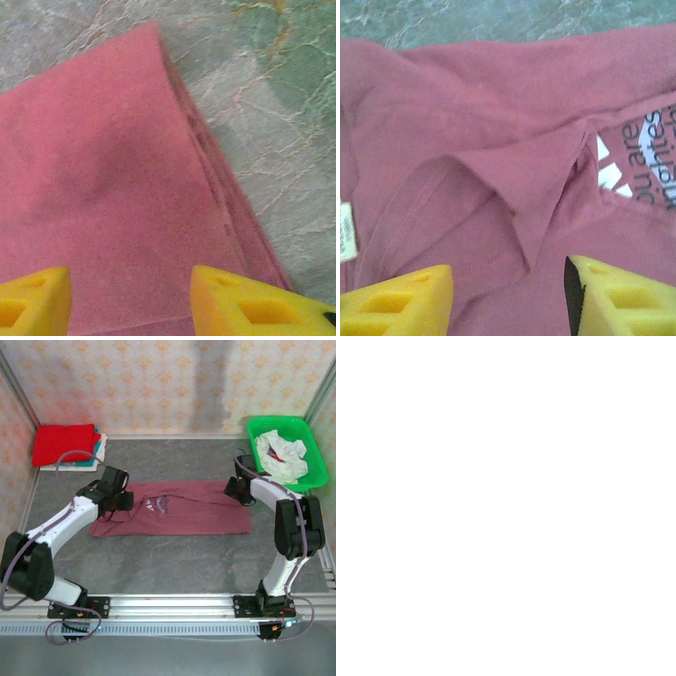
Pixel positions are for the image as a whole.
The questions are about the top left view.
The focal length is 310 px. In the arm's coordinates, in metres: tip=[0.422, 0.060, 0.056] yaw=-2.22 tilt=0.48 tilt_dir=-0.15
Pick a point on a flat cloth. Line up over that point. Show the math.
Flat cloth: pixel (70, 190)
Going straight down, the gripper lands at: (151, 245)
Offset right in the picture ≈ -0.031 m
Offset up in the picture ≈ 0.023 m
Picture right, in the arm's axes = (cos(yaw), sin(yaw)) = (cos(-2.22), sin(-2.22)) = (-0.605, -0.797)
Picture up, in the arm's axes = (-sin(yaw), cos(yaw)) = (0.797, -0.605)
Move = offset right × picture right + offset up × picture up = -0.031 × (-0.605, -0.797) + 0.023 × (0.797, -0.605) = (0.037, 0.011) m
New position = tip + move = (0.422, 0.060) + (0.037, 0.011) = (0.459, 0.071) m
Length of the move = √(0.037² + 0.011²) = 0.039 m
Lined up before moving (within 0.02 m)? 0.039 ≥ 0.02, so no
